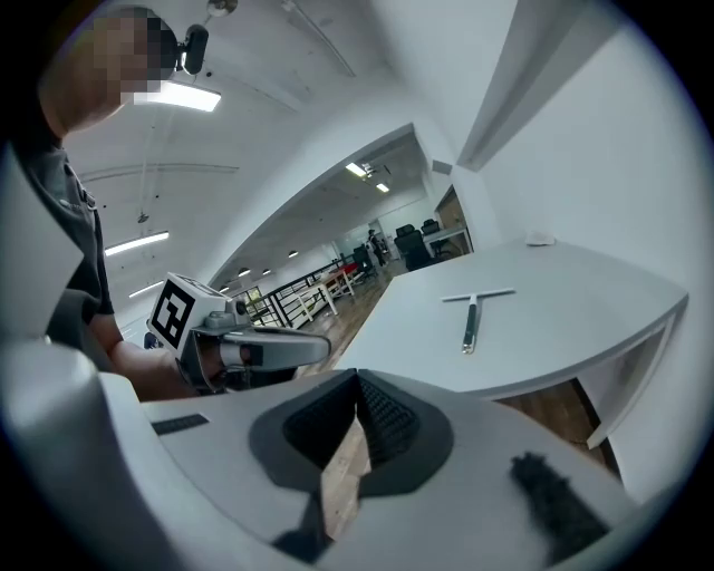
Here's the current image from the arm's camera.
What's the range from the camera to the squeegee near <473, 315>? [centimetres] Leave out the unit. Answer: 38.5
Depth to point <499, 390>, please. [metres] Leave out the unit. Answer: 0.215
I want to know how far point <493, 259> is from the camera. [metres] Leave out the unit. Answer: 0.724
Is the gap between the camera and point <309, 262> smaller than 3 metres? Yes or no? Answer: No.
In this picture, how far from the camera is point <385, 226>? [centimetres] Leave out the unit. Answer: 528.5
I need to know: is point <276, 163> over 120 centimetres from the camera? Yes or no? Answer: Yes.
